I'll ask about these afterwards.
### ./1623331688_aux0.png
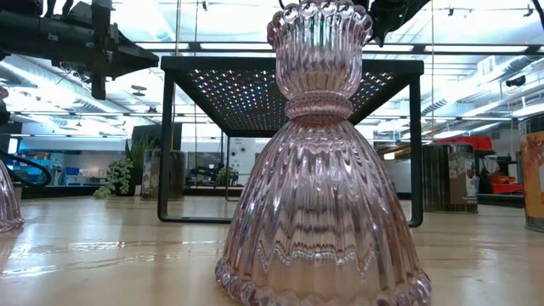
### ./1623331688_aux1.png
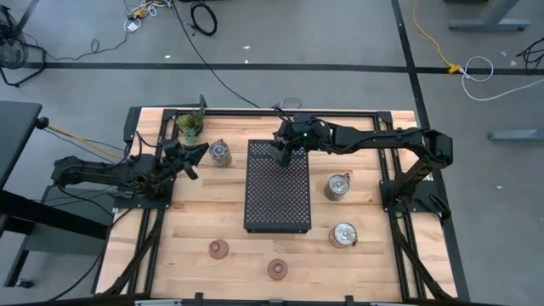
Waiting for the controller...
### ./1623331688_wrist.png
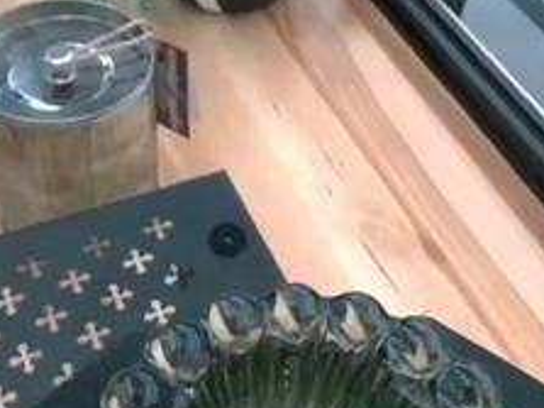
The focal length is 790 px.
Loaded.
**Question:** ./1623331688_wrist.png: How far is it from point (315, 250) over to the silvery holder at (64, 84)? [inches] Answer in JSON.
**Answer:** {"estimate_in": 5.5}

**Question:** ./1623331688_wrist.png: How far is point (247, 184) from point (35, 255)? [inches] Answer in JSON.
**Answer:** {"estimate_in": 8.2}

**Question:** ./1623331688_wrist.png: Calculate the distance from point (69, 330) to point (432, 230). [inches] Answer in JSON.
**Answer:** {"estimate_in": 9.5}

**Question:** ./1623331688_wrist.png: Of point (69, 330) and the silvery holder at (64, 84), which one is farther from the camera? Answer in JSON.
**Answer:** {"estimate": "silvery holder at (64, 84)"}

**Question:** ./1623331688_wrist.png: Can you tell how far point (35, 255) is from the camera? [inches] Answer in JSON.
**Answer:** {"estimate_in": 7.6}

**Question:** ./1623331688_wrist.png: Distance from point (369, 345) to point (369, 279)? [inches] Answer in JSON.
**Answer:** {"estimate_in": 11.3}

